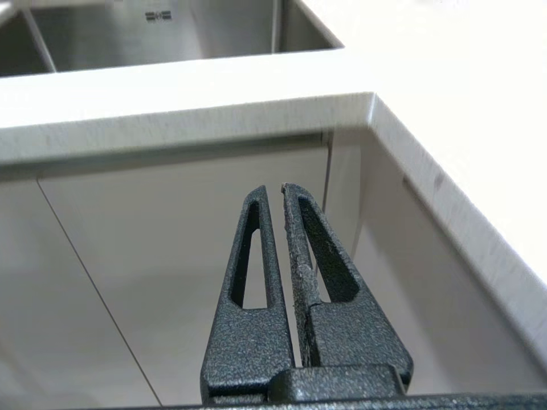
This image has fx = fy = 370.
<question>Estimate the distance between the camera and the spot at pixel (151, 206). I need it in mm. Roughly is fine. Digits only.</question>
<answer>299</answer>
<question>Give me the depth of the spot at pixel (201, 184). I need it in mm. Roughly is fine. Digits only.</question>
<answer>292</answer>
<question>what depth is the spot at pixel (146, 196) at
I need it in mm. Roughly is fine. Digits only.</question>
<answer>290</answer>
